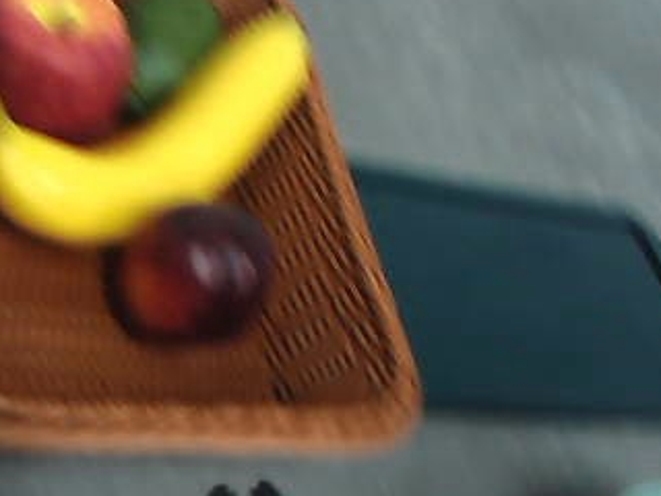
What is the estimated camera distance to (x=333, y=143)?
1.456ft

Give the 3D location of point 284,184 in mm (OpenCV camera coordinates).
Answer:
(-22, -30, 445)

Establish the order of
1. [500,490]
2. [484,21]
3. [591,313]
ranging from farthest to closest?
[484,21]
[591,313]
[500,490]

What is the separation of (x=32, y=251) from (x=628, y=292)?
369mm

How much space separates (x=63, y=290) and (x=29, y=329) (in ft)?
0.083

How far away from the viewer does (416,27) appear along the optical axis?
683 mm

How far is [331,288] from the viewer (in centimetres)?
40.4

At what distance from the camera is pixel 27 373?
352mm

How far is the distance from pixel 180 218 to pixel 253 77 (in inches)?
3.92

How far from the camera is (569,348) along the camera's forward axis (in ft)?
1.733

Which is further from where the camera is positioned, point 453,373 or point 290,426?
point 453,373

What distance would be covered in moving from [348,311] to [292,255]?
4.5cm

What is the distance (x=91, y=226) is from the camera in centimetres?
36.9

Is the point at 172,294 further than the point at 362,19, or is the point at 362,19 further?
the point at 362,19

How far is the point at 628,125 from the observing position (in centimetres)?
74.0

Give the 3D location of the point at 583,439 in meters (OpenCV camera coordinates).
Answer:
(0.129, 0.098, 0.492)

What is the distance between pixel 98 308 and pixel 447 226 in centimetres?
23.2

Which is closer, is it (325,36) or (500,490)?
(500,490)

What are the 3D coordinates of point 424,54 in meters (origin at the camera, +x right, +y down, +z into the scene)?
(0.064, -0.133, 0.664)

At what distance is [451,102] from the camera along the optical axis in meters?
0.640

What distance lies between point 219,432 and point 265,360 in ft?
0.330

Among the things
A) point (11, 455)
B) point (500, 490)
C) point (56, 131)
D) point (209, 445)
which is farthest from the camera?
point (500, 490)

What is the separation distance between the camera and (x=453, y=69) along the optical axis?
670mm
